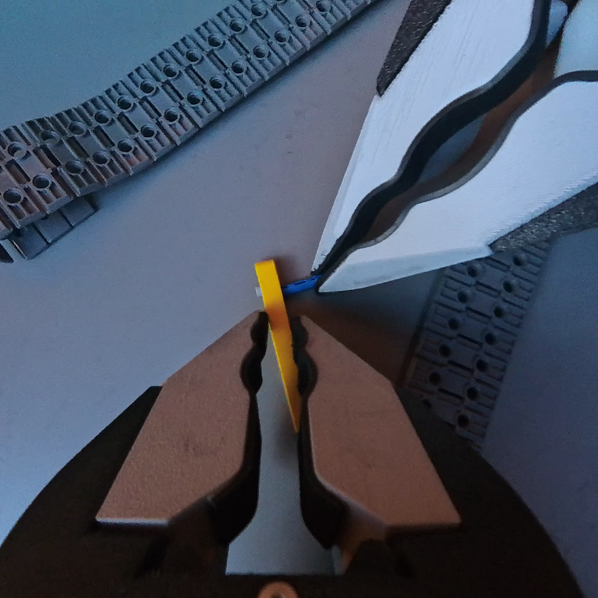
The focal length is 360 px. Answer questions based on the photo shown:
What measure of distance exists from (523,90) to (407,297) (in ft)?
0.32

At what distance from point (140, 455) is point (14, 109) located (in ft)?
0.58

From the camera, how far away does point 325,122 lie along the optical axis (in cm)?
18.0

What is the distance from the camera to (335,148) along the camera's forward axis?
17.7 centimetres

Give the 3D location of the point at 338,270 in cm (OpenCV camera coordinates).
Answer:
(1.4, -0.9, 14.1)

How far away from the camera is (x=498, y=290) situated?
161 millimetres

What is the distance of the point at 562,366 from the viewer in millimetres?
160

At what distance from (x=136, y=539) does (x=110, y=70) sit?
0.20m

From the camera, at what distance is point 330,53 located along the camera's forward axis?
18.9 centimetres

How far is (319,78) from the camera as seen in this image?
18.5cm

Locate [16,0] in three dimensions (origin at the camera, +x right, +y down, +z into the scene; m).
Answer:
(-0.130, -0.133, 0.182)

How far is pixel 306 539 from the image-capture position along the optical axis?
0.434 feet

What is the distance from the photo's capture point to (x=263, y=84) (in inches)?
7.16

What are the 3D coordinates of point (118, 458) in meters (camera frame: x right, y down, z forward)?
(-0.038, 0.033, 0.069)

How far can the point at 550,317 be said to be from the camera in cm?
16.5
